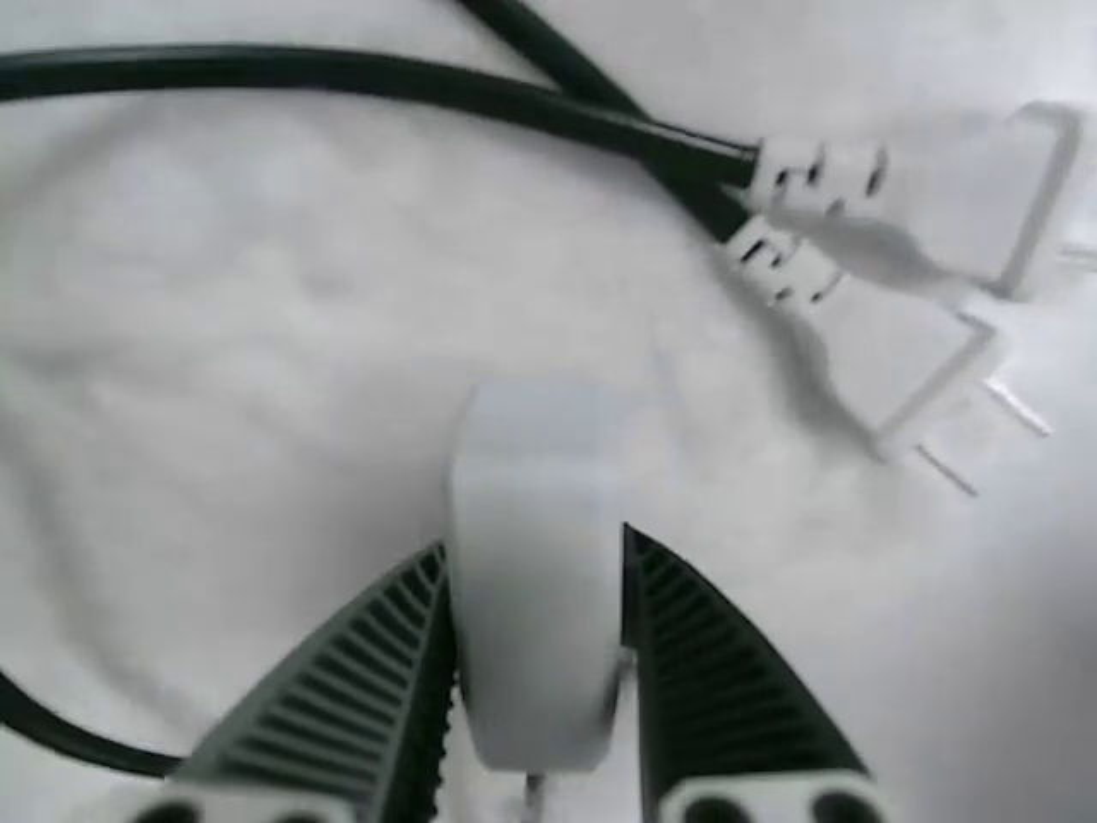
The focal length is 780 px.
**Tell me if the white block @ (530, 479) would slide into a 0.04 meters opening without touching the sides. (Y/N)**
Y.

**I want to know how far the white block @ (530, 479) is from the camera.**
0.097 meters.

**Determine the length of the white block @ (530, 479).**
0.058 meters.

